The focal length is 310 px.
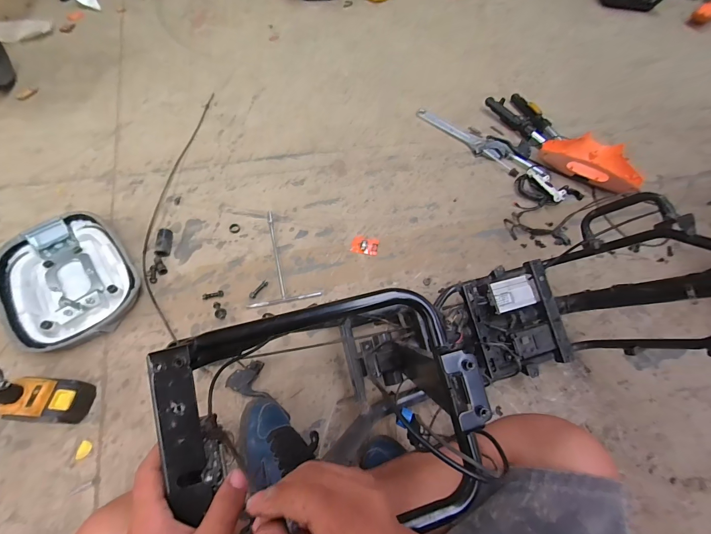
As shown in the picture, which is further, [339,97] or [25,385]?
[339,97]

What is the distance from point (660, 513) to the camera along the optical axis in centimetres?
62.3

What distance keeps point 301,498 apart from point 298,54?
5.251ft

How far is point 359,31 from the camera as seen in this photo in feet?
4.947

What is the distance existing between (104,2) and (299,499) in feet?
7.607

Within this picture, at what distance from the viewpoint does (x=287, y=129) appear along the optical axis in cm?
111.8

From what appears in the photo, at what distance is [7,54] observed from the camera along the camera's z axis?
49.70 inches

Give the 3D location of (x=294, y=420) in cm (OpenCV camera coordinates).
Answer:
(-12.8, 32.4, 66.1)

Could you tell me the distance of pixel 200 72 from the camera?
1.293 metres

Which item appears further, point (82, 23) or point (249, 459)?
point (82, 23)

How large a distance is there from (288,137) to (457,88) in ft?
2.414

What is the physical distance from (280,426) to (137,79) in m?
1.421

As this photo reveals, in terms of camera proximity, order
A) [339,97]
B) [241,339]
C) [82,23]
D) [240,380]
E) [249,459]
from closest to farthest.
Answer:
1. [241,339]
2. [249,459]
3. [240,380]
4. [339,97]
5. [82,23]

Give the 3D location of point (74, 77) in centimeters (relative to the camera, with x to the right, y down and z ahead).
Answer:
(-111.1, -74.8, 125.2)

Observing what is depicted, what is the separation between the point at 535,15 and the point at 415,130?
125.1cm

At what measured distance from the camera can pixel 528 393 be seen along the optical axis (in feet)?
2.347

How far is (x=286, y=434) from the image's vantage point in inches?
22.26

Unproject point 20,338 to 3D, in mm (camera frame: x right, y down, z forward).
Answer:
(-734, 156, 692)

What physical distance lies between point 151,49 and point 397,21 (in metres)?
1.143

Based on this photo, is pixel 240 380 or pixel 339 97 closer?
pixel 240 380

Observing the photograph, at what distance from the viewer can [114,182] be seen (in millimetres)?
981

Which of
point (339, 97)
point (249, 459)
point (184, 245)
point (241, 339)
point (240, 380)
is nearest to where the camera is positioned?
point (241, 339)

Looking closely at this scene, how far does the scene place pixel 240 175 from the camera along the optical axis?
1.005 meters
